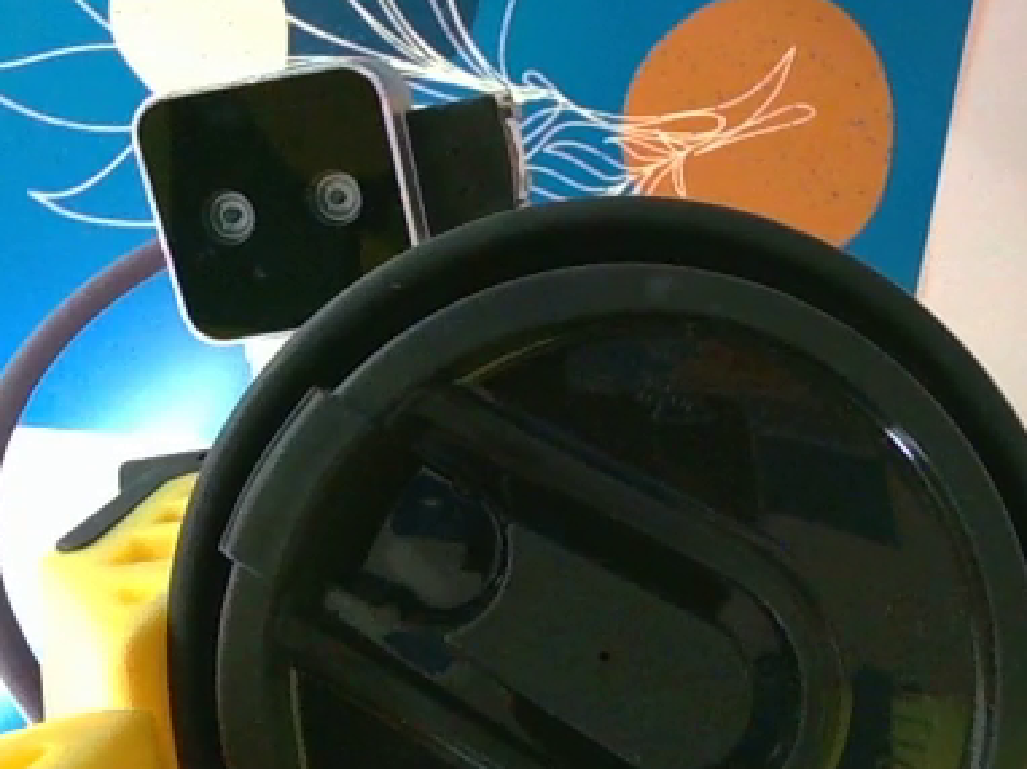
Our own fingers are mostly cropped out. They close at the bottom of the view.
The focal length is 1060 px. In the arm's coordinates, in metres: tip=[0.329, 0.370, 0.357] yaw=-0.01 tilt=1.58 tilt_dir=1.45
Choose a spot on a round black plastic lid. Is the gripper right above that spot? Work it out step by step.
Round black plastic lid: at (627, 681)
Going straight down, the gripper lands at: (595, 762)
Gap right in the picture ≈ 0.010 m
Gap up in the picture ≈ -0.002 m
Picture right, in the arm's axes = (cos(yaw), sin(yaw)) = (cos(-0.01), sin(-0.01)) = (1.000, -0.010)
Picture up, in the arm's axes = (-sin(yaw), cos(yaw)) = (0.010, 1.000)
Move = gap right × picture right + gap up × picture up = 0.010 × (1.000, -0.010) + (-0.002) × (0.010, 1.000) = (0.010, -0.002) m
Goal = tip + move = (0.329, 0.370) + (0.010, -0.002) = (0.339, 0.368) m
Distance to move = √(0.010² + (-0.002)²) = 0.010 m
Lined up (within 0.02 m)? 0.010 < 0.02, so yes
